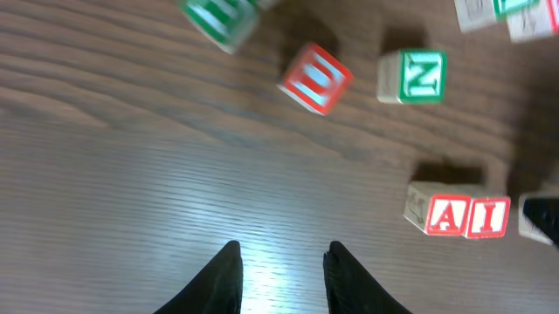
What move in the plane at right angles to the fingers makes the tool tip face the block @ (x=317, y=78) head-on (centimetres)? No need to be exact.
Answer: Right 2 centimeters, then up 4 centimeters.
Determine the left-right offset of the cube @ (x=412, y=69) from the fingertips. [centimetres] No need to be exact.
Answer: Right 8 centimeters.
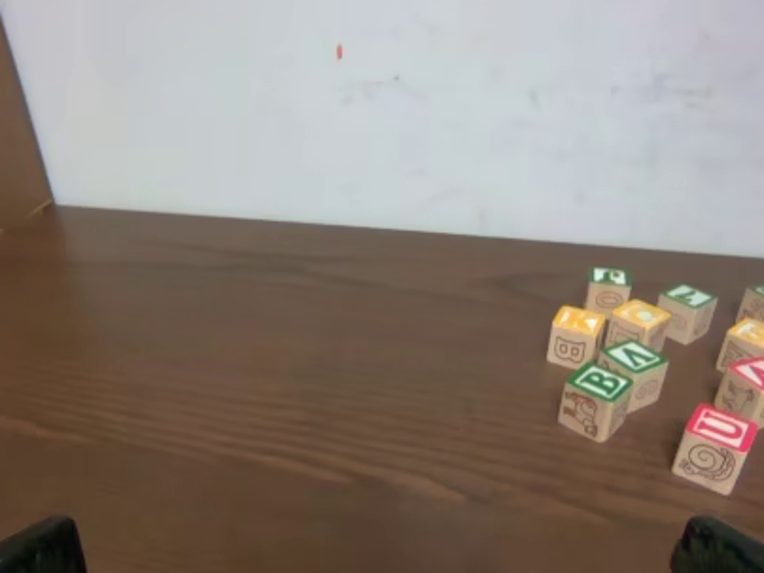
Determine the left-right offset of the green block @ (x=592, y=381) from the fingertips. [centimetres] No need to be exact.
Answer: Right 13 centimeters.
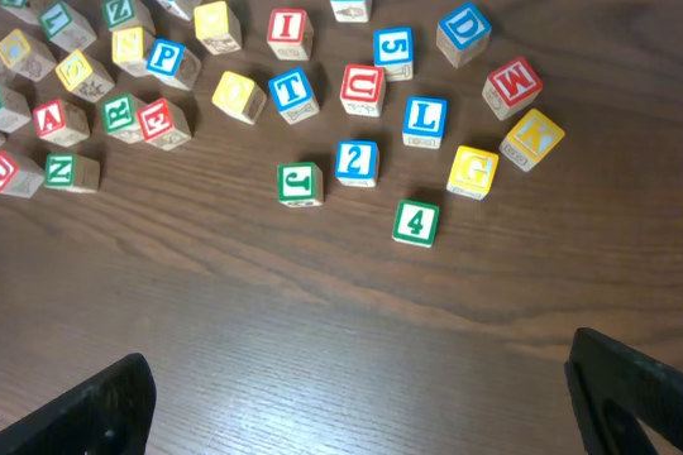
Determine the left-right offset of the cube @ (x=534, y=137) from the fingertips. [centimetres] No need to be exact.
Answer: Right 14 centimeters.
